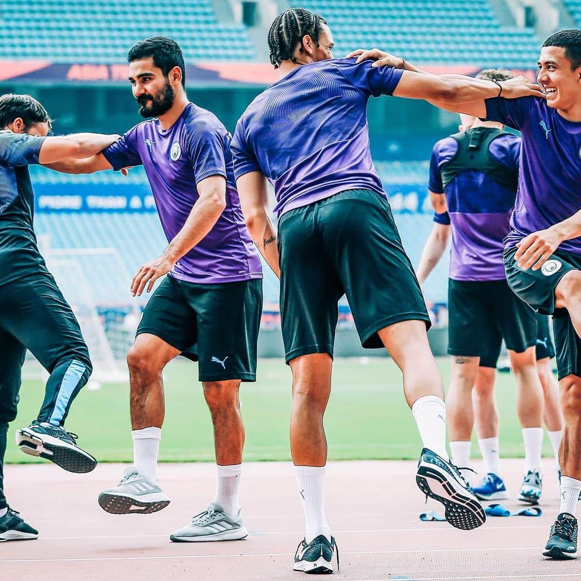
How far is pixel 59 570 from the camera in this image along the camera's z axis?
25.8 ft

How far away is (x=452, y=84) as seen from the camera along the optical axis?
7664 mm

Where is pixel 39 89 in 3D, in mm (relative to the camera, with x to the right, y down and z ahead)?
(-7897, -6314, 58380)

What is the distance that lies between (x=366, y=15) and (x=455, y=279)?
53.9 m

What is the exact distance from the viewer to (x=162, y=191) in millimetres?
9628

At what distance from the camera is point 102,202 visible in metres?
58.4

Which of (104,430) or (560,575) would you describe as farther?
(104,430)

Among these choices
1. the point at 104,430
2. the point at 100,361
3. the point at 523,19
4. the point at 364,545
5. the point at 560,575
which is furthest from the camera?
the point at 523,19

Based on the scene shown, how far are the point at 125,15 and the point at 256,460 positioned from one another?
156ft

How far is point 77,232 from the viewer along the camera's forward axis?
5624 centimetres

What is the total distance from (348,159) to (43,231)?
1913 inches

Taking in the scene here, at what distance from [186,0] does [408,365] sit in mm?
58782

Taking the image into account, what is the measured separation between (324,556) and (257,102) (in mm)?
1960

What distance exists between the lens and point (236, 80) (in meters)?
54.5

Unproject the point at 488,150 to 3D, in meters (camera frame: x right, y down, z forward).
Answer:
(1.20, -0.85, 11.23)

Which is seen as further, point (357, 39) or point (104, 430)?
point (357, 39)

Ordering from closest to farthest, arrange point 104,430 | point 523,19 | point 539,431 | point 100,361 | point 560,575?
point 560,575, point 539,431, point 104,430, point 100,361, point 523,19

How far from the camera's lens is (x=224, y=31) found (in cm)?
6200

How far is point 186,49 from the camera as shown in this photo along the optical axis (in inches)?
2319

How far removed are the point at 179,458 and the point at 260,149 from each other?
28.3 ft

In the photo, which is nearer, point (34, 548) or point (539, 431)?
point (34, 548)

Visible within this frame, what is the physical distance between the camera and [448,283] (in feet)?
38.6

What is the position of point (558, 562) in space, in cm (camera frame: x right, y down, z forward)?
(113, 114, 780)
